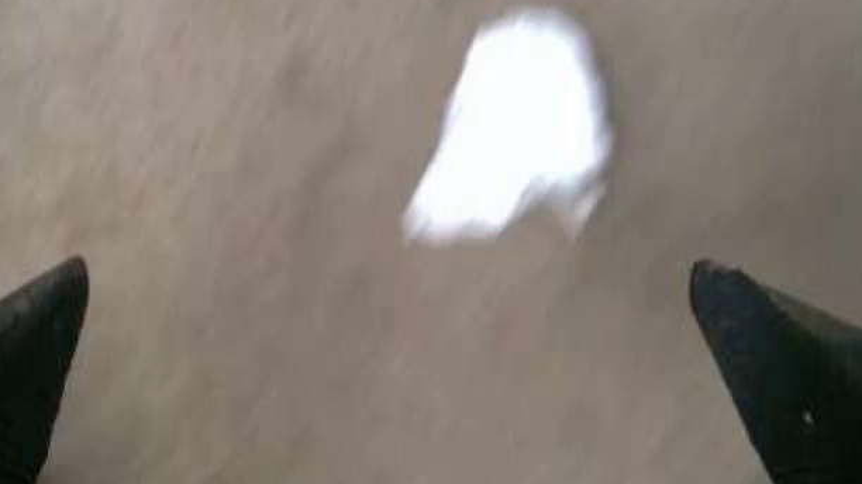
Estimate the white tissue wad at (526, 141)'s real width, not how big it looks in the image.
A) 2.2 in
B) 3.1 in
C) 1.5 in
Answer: B
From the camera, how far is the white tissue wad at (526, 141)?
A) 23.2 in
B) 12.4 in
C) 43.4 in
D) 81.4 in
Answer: B
